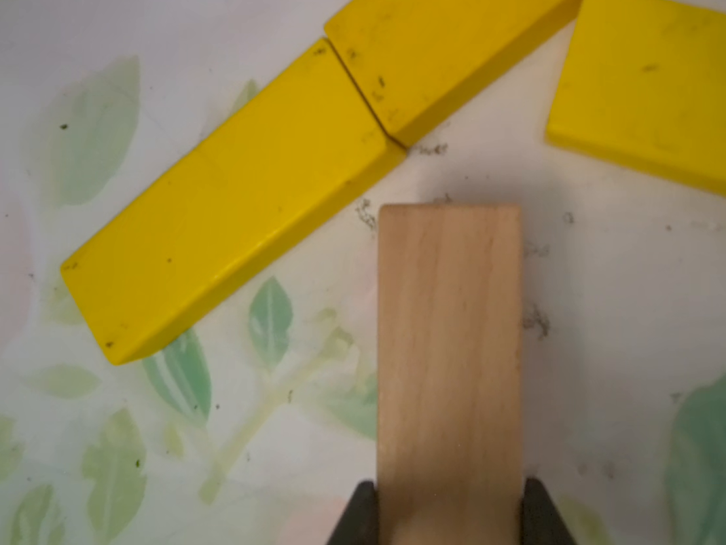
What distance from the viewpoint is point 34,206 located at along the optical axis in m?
0.152

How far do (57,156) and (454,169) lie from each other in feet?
0.388

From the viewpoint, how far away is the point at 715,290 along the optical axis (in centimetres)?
8.7

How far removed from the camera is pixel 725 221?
0.278 ft

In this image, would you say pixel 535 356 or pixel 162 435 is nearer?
pixel 535 356

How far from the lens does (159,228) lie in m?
0.124

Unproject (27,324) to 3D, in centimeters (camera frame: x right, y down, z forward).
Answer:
(-9.9, 1.4, 15.7)

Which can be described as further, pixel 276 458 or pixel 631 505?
pixel 276 458

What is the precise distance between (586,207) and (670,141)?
0.022 m

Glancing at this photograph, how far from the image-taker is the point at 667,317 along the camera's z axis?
91 mm

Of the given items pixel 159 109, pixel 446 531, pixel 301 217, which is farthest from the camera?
pixel 159 109

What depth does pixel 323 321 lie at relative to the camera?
0.402 feet

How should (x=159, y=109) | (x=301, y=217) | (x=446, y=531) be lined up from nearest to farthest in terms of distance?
(x=446, y=531), (x=301, y=217), (x=159, y=109)

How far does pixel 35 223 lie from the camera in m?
0.152

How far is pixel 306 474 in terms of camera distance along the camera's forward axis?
0.128 metres

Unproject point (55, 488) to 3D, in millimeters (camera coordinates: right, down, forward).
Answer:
(-91, 60, 159)

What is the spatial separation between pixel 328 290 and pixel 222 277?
2.6 centimetres

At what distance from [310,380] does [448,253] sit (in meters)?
0.057

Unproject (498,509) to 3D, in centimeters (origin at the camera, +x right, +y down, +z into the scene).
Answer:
(2.6, 4.1, 8.1)

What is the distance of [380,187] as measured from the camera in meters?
0.114

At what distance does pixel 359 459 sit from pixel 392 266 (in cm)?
5.7

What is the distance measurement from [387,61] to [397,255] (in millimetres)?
44

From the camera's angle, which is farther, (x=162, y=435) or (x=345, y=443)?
(x=162, y=435)
